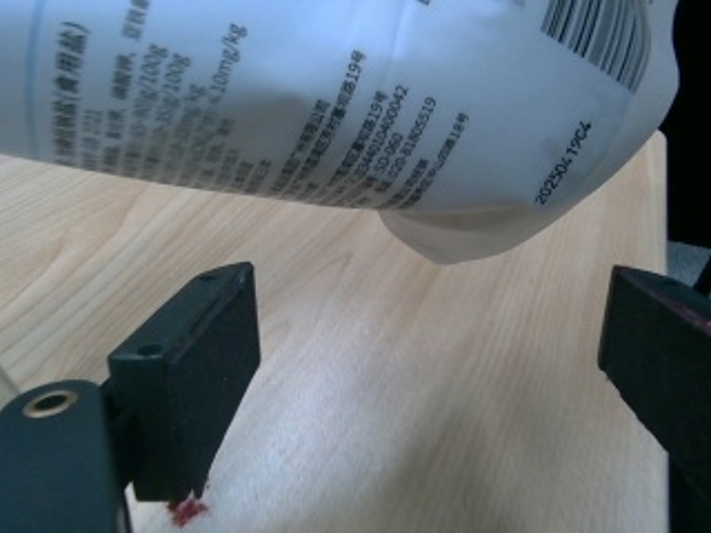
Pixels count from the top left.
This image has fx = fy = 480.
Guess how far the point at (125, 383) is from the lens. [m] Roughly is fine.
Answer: Estimated at 0.07 m.
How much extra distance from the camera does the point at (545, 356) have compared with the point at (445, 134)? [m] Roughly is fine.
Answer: Estimated 0.09 m.
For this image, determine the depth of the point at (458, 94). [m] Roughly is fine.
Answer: Roughly 0.08 m.
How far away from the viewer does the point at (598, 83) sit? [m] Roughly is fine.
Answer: Approximately 0.09 m.
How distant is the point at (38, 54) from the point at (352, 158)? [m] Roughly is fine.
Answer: Approximately 0.05 m.
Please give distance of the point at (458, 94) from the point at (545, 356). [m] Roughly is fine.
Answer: My estimate is 0.12 m.
